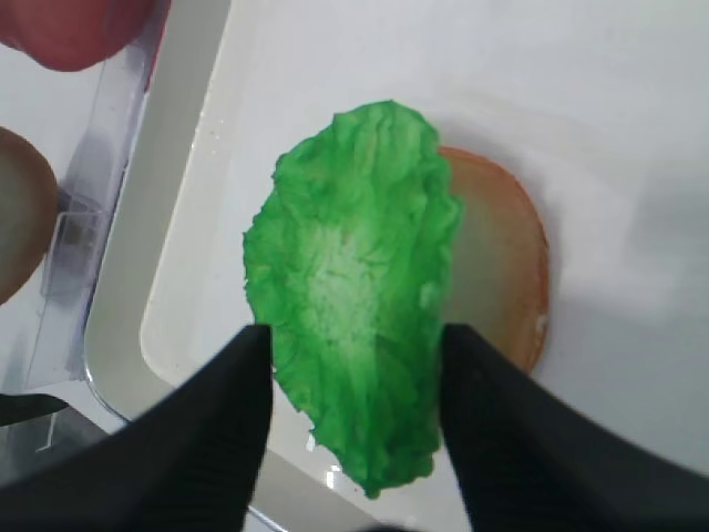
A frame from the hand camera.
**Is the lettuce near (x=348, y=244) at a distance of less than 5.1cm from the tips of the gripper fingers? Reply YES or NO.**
YES

